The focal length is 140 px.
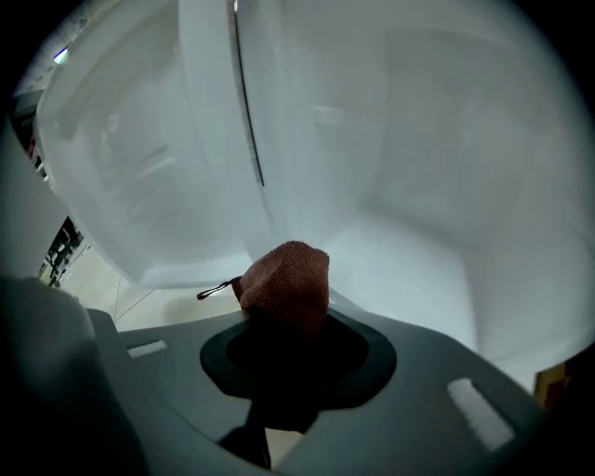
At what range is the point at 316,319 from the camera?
0.078 meters

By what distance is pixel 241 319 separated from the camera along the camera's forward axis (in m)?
0.072

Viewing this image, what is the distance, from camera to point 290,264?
0.085 m

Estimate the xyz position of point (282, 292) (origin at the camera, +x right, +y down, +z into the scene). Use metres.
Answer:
(-0.010, 0.035, 0.081)

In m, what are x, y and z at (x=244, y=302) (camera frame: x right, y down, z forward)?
(-0.038, 0.047, 0.088)

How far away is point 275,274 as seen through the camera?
8.4 cm

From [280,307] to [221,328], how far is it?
0.035 m

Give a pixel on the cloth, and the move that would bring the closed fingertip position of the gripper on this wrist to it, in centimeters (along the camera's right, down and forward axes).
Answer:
(284, 278), offset (-0.2, -2.6, -2.4)

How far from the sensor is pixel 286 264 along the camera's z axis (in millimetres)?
85

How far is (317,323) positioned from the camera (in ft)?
0.254

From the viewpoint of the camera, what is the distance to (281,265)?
0.279 feet

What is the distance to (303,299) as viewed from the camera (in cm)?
8.0
